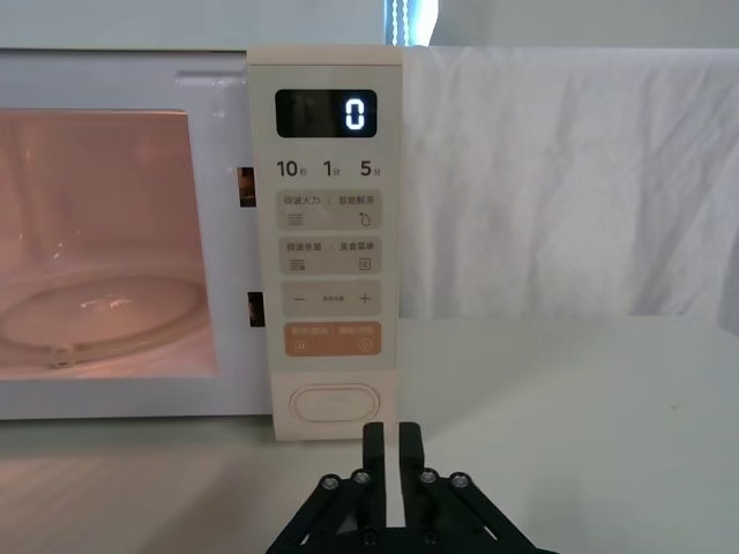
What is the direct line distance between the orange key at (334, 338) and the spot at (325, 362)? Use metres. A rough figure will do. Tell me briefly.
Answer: Best guess: 0.02 m.
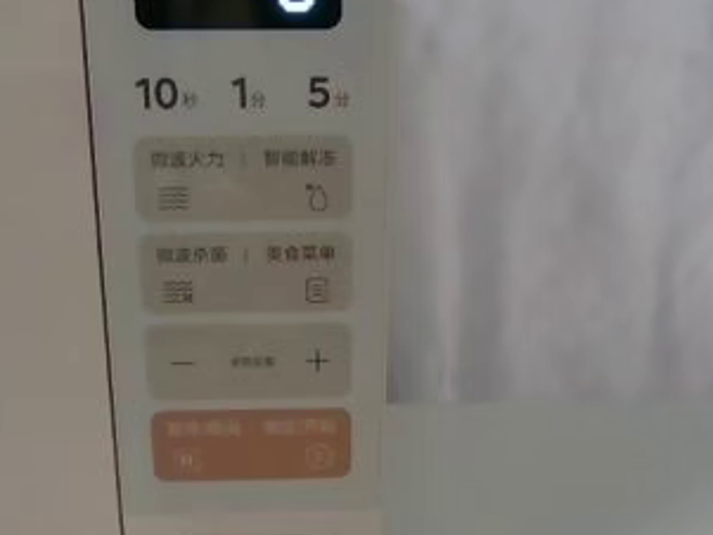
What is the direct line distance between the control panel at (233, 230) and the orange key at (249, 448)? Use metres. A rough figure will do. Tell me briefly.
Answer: Best guess: 0.07 m.
